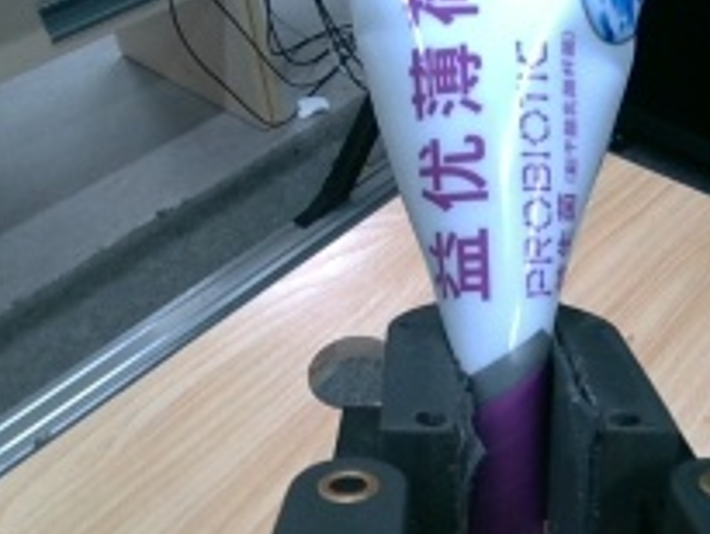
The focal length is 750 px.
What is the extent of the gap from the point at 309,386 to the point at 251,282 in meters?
0.934

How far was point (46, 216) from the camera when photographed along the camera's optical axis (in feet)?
5.016

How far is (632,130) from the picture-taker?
1.342m

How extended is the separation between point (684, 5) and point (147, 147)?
1.099m

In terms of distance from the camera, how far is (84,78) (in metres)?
1.928

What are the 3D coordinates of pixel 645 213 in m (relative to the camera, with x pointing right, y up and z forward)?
(0.183, 0.034, 0.462)

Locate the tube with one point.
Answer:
(490, 206)

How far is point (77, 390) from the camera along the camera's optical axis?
119.3 centimetres

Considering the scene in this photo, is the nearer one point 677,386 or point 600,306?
point 677,386

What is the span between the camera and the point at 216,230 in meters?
1.454

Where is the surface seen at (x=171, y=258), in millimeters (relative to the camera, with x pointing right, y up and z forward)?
(-330, 13, 1405)

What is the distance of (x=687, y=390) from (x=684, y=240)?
115 mm

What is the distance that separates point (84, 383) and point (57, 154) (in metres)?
0.677

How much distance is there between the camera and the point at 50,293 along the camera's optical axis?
53.82 inches

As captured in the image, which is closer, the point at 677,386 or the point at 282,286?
the point at 677,386

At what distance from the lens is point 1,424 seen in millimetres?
1160

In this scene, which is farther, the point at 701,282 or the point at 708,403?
the point at 701,282

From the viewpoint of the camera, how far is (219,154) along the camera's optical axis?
5.365 feet
